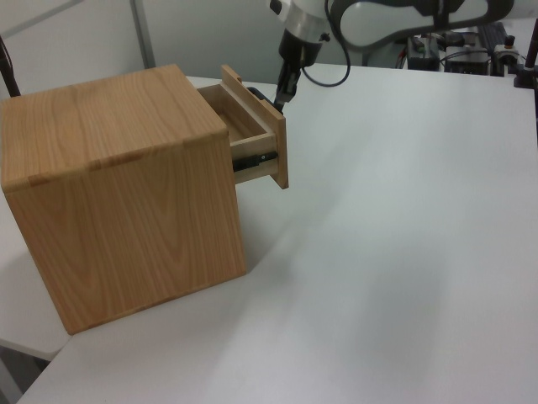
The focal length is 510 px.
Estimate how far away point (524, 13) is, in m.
0.757
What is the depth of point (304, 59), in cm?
94.1
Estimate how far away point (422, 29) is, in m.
0.766
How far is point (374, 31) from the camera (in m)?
0.771
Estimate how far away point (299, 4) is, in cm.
87.2
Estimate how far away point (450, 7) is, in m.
0.737
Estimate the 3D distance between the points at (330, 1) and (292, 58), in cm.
12.6
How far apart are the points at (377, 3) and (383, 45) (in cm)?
6.6
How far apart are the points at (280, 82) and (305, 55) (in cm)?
8.8
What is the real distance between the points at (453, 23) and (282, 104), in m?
0.386
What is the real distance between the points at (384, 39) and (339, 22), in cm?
7.4
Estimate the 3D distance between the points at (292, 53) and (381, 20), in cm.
21.5
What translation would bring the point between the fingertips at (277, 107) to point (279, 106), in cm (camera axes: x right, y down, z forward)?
0.3, 0.1, -1.7
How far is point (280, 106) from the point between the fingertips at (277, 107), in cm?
1.7
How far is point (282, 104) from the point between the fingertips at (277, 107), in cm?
2.4
